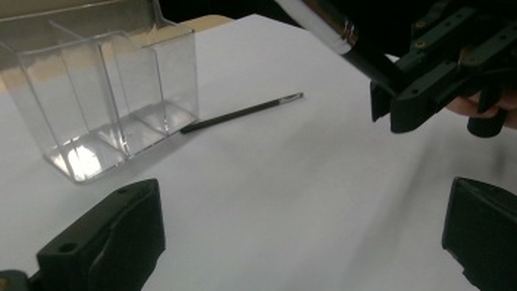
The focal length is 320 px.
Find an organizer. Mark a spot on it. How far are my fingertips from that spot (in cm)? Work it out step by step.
Where the fingertips would meet: pixel (299, 190), depth ≈ 11.2 cm
Organizer: pixel (96, 60), depth ≈ 20.0 cm
Forward = object depth - fingertip depth = 20.0 - 11.2 = 8.8 cm
Right of the fingertips ≈ -12.1 cm
Down from the fingertips ≈ -7.7 cm
Total distance = √(forward² + right² + down²) = √(8.8² + (-12.1)² + (-7.7)²) = 16.8 cm
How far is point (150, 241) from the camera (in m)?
0.083
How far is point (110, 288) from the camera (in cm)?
6.6
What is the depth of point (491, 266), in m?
0.074
